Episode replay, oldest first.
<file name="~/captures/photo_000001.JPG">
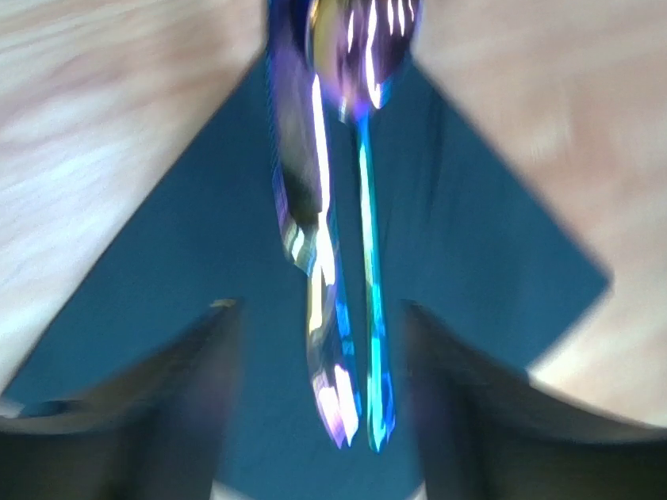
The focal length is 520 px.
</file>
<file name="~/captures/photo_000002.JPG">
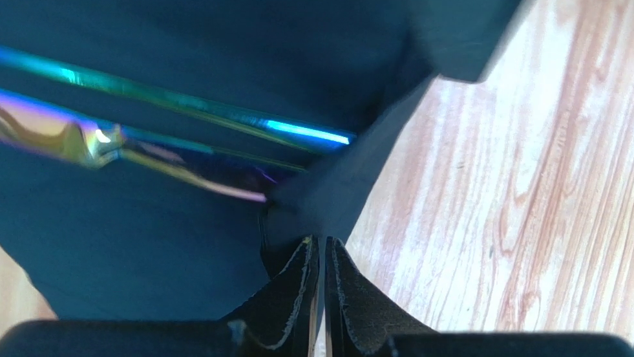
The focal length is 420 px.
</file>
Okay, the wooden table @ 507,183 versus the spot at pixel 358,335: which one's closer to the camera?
Of the wooden table @ 507,183 and the spot at pixel 358,335, the one in front from the camera's view is the spot at pixel 358,335.
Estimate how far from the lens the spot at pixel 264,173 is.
The spot at pixel 264,173 is at a depth of 17.6 centimeters.
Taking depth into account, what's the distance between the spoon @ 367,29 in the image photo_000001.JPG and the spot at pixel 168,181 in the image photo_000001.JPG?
In the real scene, the spoon @ 367,29 in the image photo_000001.JPG and the spot at pixel 168,181 in the image photo_000001.JPG are separated by 8.4 centimeters, point to point.
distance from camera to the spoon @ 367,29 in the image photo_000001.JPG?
The spoon @ 367,29 in the image photo_000001.JPG is at a depth of 15.9 centimeters.
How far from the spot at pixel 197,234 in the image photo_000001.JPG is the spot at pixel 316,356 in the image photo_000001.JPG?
The vector from the spot at pixel 316,356 in the image photo_000001.JPG to the spot at pixel 197,234 in the image photo_000001.JPG has a length of 7.6 centimeters.
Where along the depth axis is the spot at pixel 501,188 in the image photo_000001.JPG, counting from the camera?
In camera coordinates, the spot at pixel 501,188 in the image photo_000001.JPG has a depth of 21.4 centimeters.
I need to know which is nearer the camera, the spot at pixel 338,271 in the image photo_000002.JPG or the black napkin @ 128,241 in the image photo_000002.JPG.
Between the spot at pixel 338,271 in the image photo_000002.JPG and the black napkin @ 128,241 in the image photo_000002.JPG, the lens is nearest to the spot at pixel 338,271 in the image photo_000002.JPG.
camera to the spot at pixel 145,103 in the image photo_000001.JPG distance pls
The spot at pixel 145,103 in the image photo_000001.JPG sits 16.8 centimeters from the camera.
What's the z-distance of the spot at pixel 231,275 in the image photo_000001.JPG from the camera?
The estimated depth of the spot at pixel 231,275 in the image photo_000001.JPG from the camera is 20.0 centimeters.
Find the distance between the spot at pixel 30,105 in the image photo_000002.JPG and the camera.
The spot at pixel 30,105 in the image photo_000002.JPG is at a depth of 17.1 centimeters.
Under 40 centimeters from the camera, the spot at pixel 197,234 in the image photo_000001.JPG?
Yes
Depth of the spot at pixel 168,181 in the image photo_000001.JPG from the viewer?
The range from the camera to the spot at pixel 168,181 in the image photo_000001.JPG is 18.0 centimeters.
